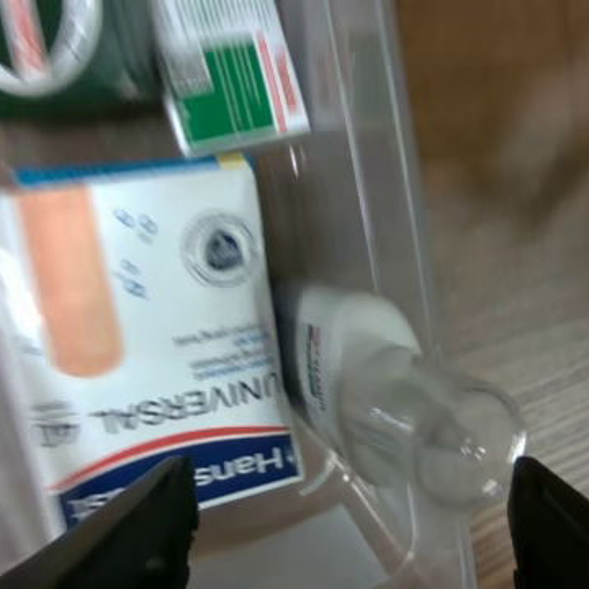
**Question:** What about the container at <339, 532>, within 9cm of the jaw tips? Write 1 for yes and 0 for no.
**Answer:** 0

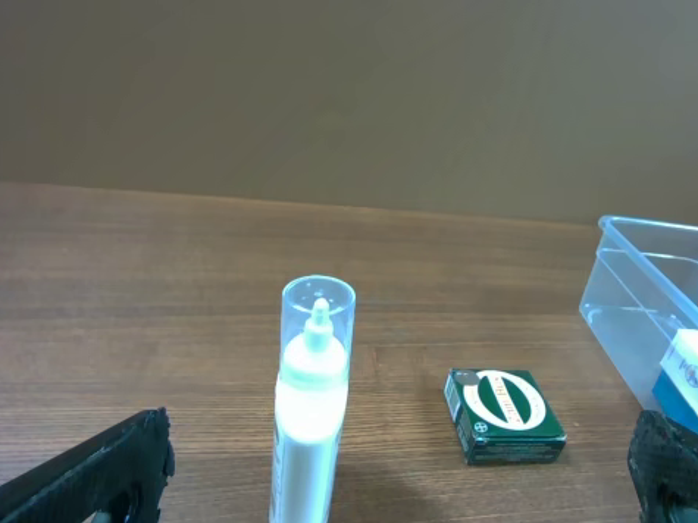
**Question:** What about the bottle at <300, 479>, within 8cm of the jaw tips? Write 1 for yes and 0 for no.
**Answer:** 0

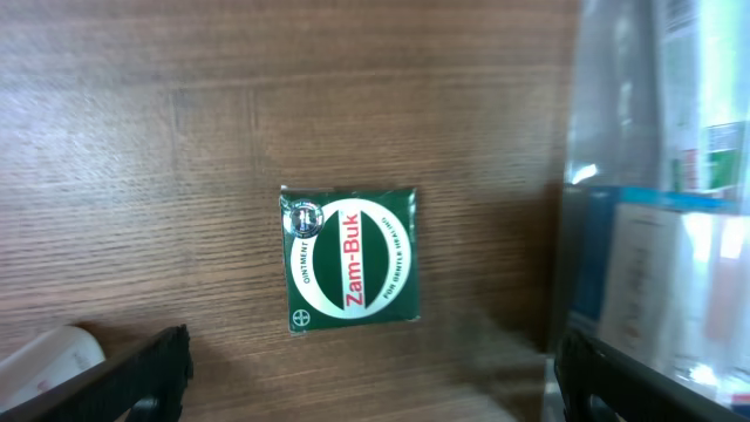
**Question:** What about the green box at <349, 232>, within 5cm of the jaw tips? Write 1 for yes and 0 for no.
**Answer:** 0

